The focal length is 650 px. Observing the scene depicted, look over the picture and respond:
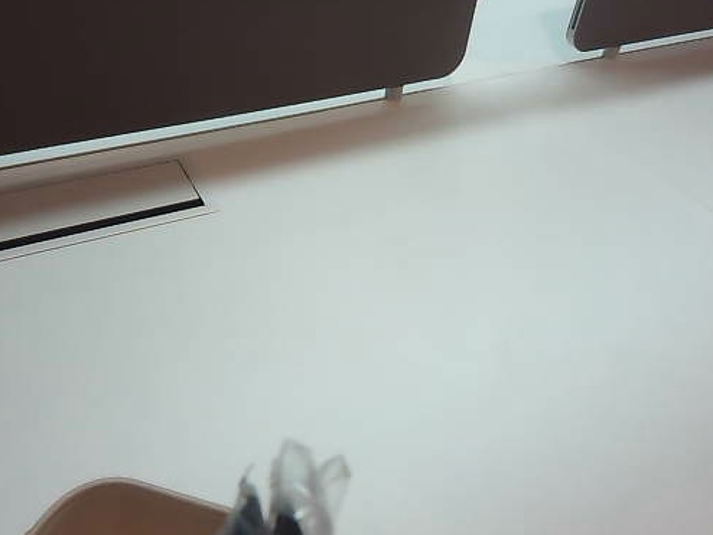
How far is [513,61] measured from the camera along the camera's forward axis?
102.3 centimetres

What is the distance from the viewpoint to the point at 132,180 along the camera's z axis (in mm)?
698

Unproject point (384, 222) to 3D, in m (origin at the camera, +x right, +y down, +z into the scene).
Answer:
(0.029, -0.047, 0.687)

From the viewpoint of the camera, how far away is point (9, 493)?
427 mm

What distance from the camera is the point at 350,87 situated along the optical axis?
0.826 m

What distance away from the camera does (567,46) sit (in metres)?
1.087

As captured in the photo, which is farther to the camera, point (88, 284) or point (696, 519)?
point (88, 284)

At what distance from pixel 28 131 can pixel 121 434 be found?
36.6cm

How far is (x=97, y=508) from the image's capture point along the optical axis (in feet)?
1.277

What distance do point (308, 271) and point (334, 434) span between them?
0.589 feet

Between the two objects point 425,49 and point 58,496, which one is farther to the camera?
point 425,49

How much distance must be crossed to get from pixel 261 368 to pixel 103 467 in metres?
0.138

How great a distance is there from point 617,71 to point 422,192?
0.489 meters

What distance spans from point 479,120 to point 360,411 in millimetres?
504

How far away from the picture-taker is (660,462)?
49.9 cm

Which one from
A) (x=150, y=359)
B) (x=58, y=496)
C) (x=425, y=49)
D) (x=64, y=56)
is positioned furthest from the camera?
(x=425, y=49)

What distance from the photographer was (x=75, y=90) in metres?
0.656

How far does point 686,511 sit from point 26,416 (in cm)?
47.4

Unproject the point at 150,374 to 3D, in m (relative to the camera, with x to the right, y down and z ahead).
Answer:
(-0.162, 0.084, 0.511)

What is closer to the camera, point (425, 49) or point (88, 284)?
point (88, 284)

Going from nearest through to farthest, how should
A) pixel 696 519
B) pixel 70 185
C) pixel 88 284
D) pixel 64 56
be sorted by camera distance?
pixel 696 519, pixel 88 284, pixel 64 56, pixel 70 185

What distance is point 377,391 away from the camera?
20.49 inches

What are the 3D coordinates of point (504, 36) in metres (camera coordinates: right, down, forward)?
(0.244, -0.383, 1.096)
